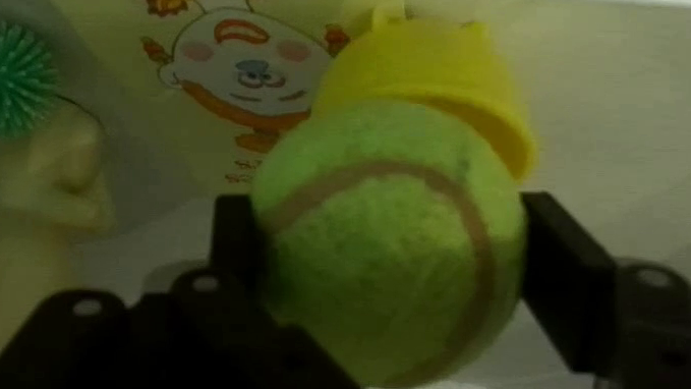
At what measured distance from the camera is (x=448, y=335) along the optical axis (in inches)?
5.99

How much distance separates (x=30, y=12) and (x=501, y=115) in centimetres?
14.8

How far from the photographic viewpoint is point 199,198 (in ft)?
1.06

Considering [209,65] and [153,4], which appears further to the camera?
[209,65]

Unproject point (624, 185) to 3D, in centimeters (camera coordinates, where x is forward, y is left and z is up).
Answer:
(25.8, -9.0, 0.4)

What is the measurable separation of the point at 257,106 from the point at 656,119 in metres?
0.12

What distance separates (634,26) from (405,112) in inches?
3.02

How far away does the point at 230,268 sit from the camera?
0.424 ft

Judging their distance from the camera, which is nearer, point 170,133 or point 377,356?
point 377,356

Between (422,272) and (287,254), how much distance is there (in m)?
0.03

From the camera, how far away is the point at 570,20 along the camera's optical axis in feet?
0.65

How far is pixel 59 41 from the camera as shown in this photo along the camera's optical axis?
0.23m

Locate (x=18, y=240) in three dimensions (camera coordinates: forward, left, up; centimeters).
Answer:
(24.7, 11.2, -1.6)

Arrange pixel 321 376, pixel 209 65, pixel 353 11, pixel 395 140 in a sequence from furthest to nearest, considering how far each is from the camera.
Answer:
pixel 209 65
pixel 353 11
pixel 395 140
pixel 321 376

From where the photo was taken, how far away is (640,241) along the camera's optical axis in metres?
0.29

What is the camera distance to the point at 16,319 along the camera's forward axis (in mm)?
239

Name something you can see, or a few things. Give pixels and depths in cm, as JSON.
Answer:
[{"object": "clown-face card", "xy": [246, 57], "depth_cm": 22.4}, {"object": "yellow-green tennis ball", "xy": [389, 261], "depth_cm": 14.4}, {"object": "green spiky ball", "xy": [1, 78], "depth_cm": 22.5}]

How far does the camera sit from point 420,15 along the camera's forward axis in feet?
0.66
